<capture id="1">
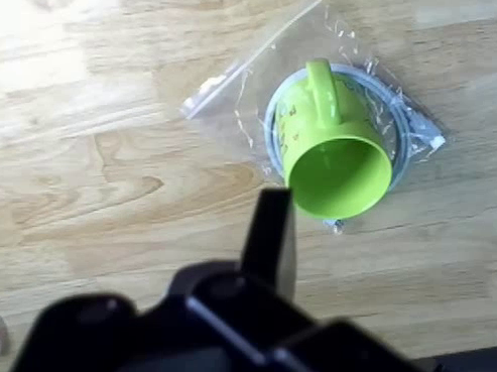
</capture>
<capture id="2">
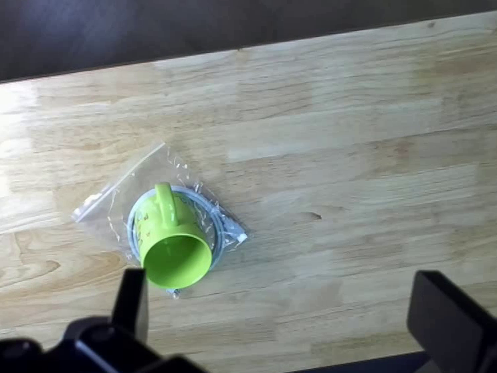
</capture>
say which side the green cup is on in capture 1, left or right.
right

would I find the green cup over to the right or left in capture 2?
left

